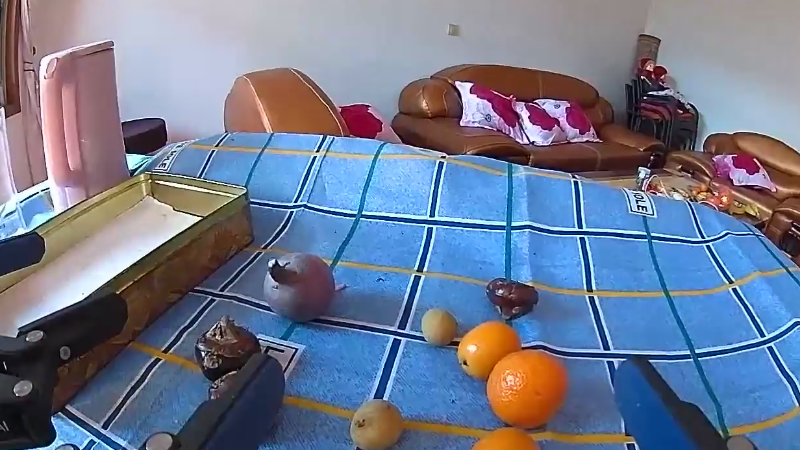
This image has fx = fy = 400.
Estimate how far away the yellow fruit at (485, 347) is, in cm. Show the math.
Physical span ≈ 3.8 cm
Edge pixels: (462, 368), (509, 326)
Apparent span = sqrt((509 - 462)^2 + (368 - 326)^2) = 63 px
Depth = focal length * physical span / apparent span = 400 * 3.8 / 63 = 24.1 cm
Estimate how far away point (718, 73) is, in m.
3.022
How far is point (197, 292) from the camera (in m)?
0.282
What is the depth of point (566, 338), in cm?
28.3
